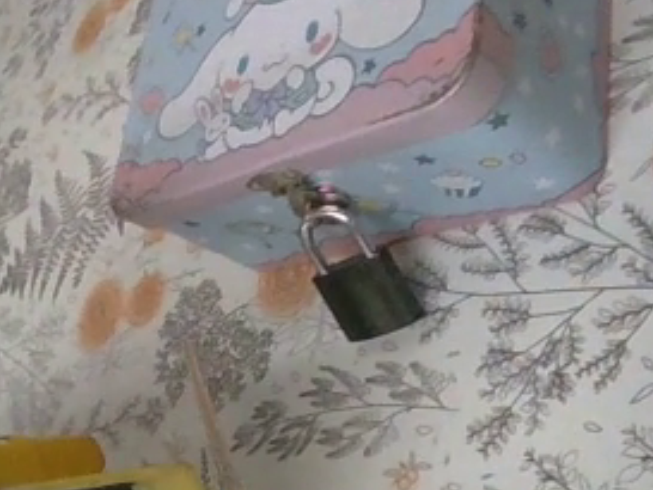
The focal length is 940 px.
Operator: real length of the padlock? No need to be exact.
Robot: 50 mm.
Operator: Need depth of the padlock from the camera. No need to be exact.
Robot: 323 mm.
